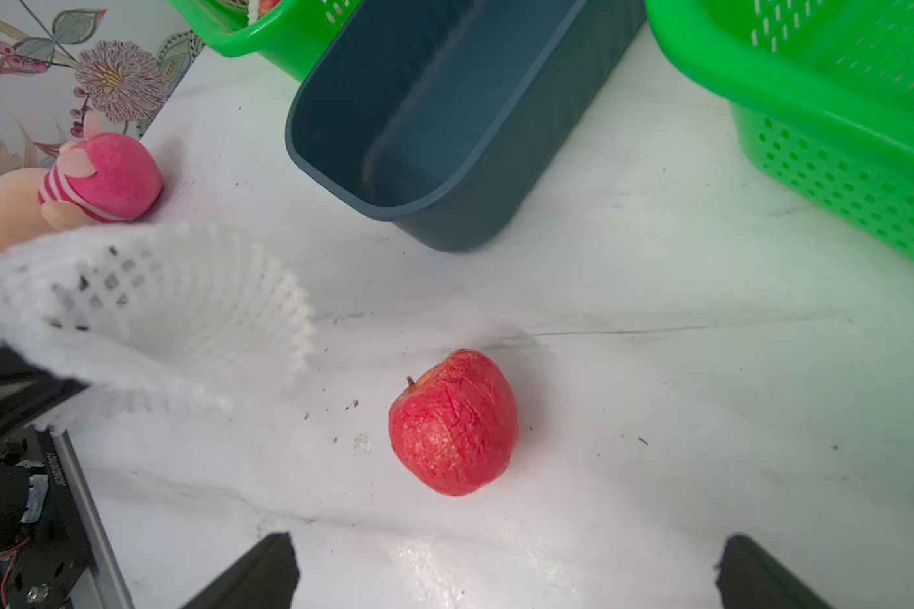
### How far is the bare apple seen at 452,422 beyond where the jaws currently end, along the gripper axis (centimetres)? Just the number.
8.0

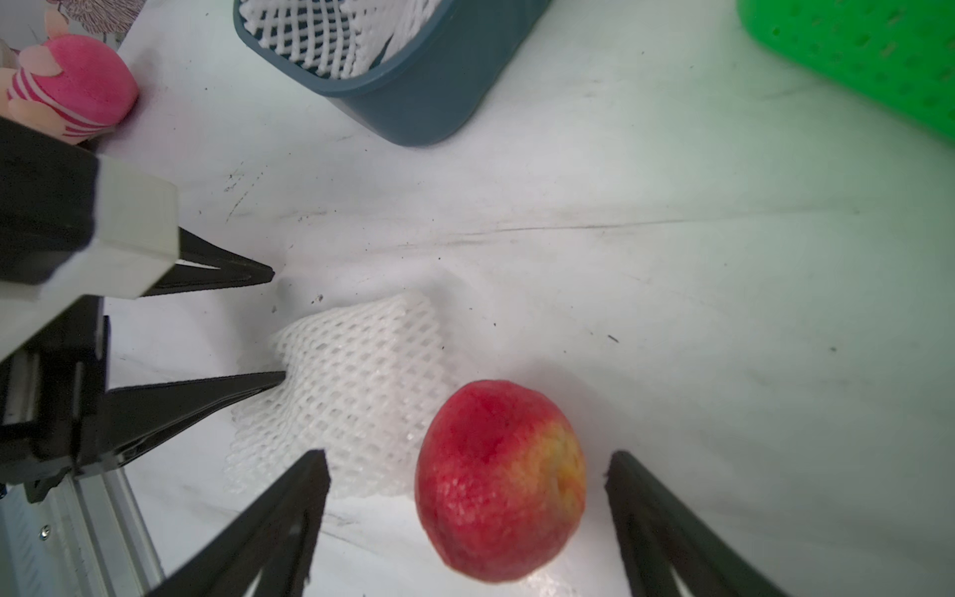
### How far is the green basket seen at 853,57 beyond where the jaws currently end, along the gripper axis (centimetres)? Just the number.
7.7

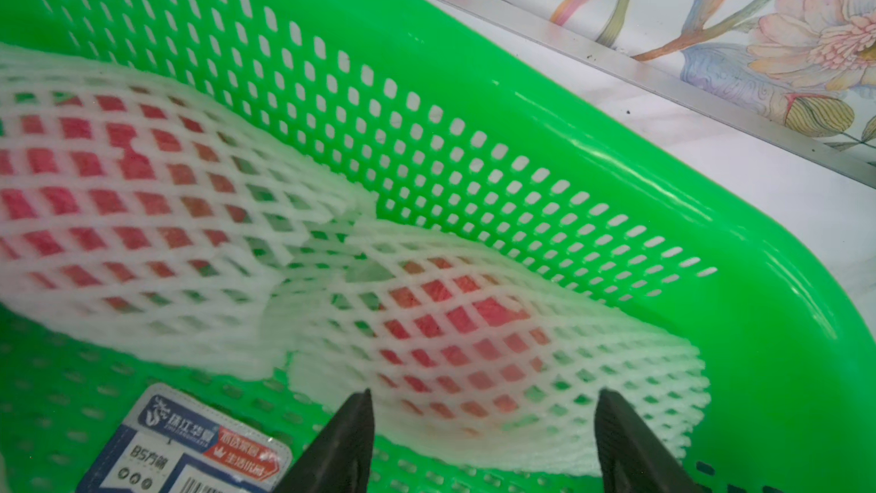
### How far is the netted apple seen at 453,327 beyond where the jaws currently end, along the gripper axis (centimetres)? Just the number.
2.2

